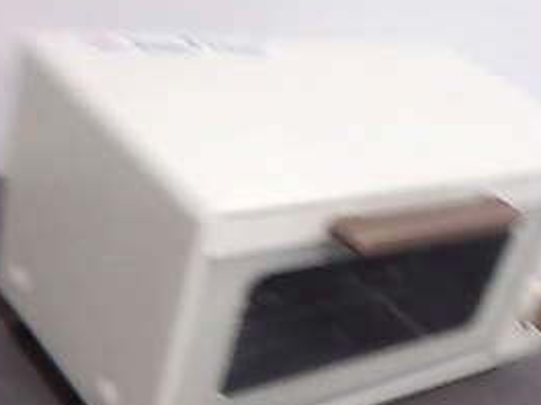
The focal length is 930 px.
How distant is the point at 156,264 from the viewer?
47.3 centimetres

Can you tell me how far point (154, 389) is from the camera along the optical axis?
49.2cm

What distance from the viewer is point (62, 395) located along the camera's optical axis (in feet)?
1.98

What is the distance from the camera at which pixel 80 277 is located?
1.785ft

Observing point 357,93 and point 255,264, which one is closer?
point 255,264

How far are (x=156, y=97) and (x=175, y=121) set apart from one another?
0.093 ft

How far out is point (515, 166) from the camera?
57.3 cm

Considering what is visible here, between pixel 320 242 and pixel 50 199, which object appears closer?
pixel 320 242

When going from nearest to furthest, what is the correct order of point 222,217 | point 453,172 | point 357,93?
point 222,217 < point 453,172 < point 357,93

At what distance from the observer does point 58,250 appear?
56.2cm

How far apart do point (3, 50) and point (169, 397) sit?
393 mm

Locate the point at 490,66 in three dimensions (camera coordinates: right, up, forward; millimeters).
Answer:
(271, 168, 1148)

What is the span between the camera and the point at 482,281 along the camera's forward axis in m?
0.63

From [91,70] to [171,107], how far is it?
0.171 feet

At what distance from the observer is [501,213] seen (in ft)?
1.76

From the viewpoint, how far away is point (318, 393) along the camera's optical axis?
58.4 centimetres

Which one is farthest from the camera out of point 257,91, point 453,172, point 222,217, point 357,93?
point 357,93

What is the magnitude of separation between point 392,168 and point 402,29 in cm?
52.8

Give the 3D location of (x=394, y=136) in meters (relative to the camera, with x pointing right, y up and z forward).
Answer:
(0.075, 0.041, 0.567)

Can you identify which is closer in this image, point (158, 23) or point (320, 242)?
point (320, 242)

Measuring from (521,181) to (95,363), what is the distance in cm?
28.1

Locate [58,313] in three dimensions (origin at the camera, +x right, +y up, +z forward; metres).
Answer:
(-0.126, -0.068, 0.574)

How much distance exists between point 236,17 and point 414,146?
369 millimetres
